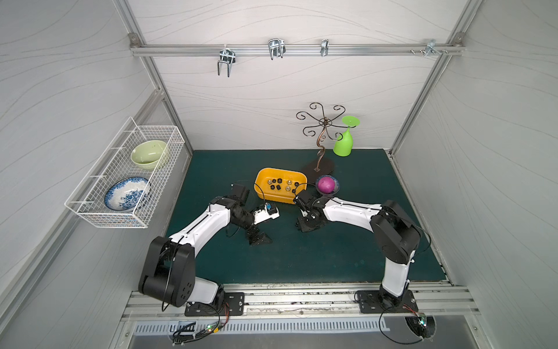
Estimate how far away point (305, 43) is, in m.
0.82
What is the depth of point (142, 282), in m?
0.44
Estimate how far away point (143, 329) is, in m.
0.71
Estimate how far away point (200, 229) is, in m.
0.51
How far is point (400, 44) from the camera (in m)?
0.83
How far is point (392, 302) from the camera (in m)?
0.65
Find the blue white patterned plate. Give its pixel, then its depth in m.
(128, 194), 0.655 m
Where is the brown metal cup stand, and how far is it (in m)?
(325, 123), 0.903 m
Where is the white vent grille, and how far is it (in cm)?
(307, 326), 71.5 cm
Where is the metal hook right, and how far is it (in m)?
(430, 49), 0.784 m
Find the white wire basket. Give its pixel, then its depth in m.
(121, 190), 0.644 m
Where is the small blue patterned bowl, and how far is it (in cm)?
(327, 184), 100.1 cm
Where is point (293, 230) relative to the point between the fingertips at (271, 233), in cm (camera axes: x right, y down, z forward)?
9.1, 2.1, 11.6
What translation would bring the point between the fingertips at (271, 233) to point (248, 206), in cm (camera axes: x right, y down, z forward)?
-7.7, -11.4, -7.3
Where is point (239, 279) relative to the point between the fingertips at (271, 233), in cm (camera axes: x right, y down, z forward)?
-12.2, 17.2, -1.2
